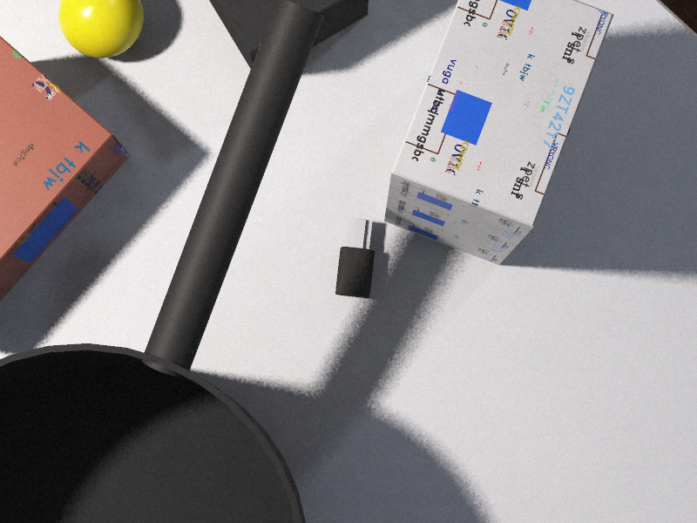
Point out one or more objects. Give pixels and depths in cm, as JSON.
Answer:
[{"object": "box", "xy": [494, 121], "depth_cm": 70.3}]

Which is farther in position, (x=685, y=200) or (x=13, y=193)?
(x=685, y=200)

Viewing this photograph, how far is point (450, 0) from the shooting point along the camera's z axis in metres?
0.881

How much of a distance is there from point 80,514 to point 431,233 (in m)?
0.226

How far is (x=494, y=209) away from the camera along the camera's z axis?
700 mm

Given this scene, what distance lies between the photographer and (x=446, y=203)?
0.727 m

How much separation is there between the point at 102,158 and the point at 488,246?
0.192 meters

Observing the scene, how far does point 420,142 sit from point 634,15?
0.228 meters

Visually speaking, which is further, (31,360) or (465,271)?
(465,271)

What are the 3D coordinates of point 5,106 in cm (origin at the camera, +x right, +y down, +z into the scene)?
(-16.4, -7.4, 81.1)

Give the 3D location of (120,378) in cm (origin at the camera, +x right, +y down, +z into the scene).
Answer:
(-11.5, 5.9, 85.9)

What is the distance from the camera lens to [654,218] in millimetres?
870

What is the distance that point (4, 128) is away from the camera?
31.90 inches

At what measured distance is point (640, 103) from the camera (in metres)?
0.876

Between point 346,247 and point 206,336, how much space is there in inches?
3.33

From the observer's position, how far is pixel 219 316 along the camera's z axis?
866 millimetres

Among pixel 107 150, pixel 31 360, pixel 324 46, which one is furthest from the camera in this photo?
pixel 324 46

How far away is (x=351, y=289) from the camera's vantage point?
0.854 m
